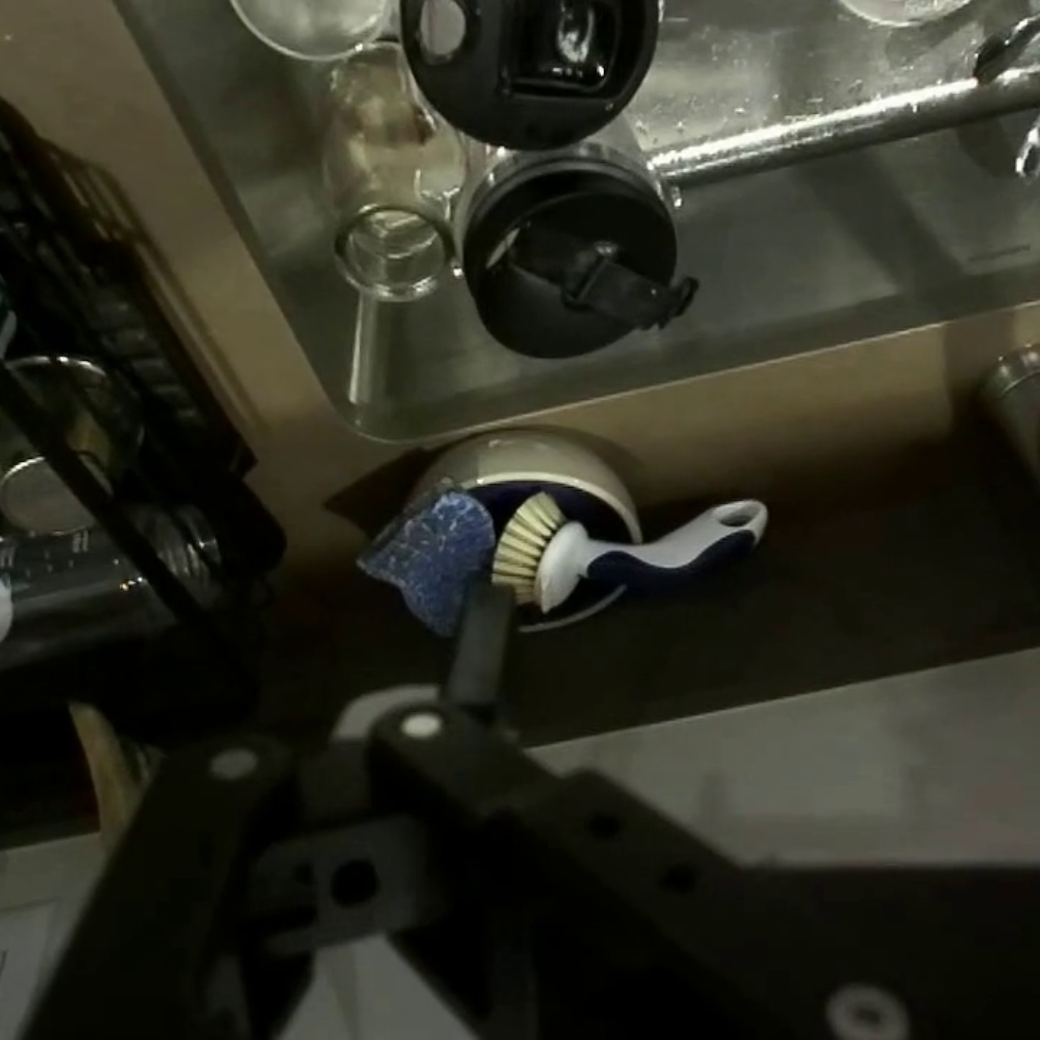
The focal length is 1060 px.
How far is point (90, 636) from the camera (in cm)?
47.6
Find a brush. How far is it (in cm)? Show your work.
Pixel: (551, 553)
Opposite edges: (498, 550), (733, 559)
Size in pixels = √((733 − 498)² + (559 − 550)²) = 235 px
Actual size ≈ 12.7 cm
Depth = focal length × actual size ÷ size in pixels = 1060 × 12.7 ÷ 235 = 57.3 cm
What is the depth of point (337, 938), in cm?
11.5
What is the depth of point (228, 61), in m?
0.469
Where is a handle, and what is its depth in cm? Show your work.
Pixel: (653, 568)
Opposite edges: (598, 580), (766, 524)
Size in pixels = √((766 − 598)² + (580 − 524)²) = 177 px
Actual size ≈ 9.7 cm
Depth = focal length × actual size ÷ size in pixels = 1060 × 9.7 ÷ 177 = 58.1 cm
